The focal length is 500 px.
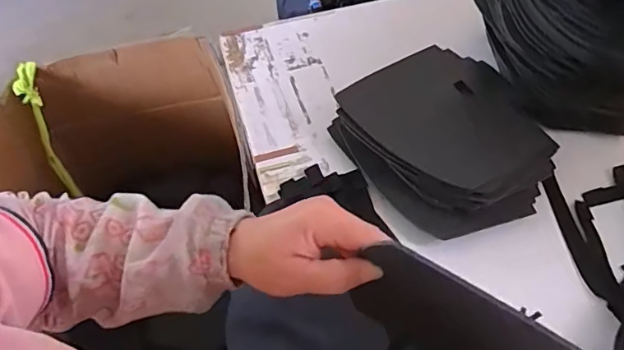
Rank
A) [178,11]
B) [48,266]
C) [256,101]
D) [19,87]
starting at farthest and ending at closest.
[178,11], [19,87], [256,101], [48,266]

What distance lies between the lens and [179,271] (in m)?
0.365

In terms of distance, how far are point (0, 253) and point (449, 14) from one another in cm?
72.5

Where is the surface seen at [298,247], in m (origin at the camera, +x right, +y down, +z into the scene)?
(-0.009, 0.047, 0.334)

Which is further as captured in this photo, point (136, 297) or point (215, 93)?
point (215, 93)

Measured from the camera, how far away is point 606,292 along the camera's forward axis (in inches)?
22.65

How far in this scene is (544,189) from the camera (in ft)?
2.036

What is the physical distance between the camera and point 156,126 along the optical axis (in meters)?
1.274

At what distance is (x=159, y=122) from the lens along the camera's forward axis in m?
1.269

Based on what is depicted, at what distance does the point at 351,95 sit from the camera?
66.6 cm

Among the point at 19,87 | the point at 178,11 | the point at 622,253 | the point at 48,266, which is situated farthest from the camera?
the point at 178,11

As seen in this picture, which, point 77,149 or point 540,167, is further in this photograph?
point 77,149

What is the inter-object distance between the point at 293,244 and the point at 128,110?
1022mm

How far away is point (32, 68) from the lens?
986 millimetres

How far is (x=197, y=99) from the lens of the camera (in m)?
1.180

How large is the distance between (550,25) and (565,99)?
99 millimetres

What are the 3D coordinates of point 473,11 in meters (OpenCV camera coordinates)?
(0.269, -0.274, 0.818)

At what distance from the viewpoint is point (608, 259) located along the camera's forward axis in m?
0.596

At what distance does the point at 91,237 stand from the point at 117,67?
29.21 inches

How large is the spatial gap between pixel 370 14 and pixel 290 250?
61.6 cm

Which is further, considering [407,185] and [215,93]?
[215,93]

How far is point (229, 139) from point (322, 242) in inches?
39.65

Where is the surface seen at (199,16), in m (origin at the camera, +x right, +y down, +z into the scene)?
(-0.482, -0.683, 2.152)
